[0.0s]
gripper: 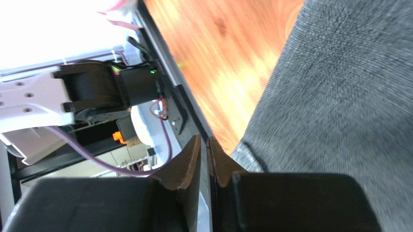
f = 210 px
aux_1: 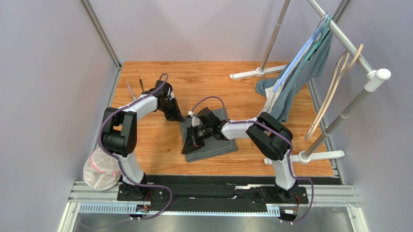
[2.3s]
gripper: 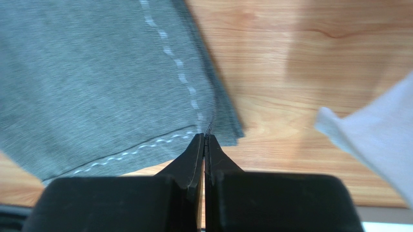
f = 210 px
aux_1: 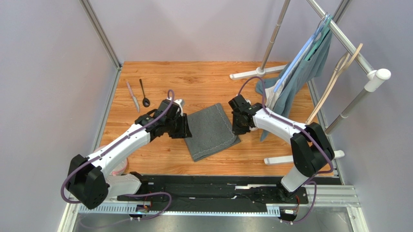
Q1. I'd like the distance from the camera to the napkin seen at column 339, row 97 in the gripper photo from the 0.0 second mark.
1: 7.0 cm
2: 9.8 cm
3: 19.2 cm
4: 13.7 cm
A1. 2

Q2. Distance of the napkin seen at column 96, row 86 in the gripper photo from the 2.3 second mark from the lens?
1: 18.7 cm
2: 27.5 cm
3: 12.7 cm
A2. 1

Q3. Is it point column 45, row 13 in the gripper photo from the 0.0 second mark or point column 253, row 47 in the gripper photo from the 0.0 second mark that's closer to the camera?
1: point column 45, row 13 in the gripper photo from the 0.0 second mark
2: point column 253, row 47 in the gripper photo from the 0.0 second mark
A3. 2

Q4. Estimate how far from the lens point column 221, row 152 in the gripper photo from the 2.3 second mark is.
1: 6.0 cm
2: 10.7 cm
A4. 2

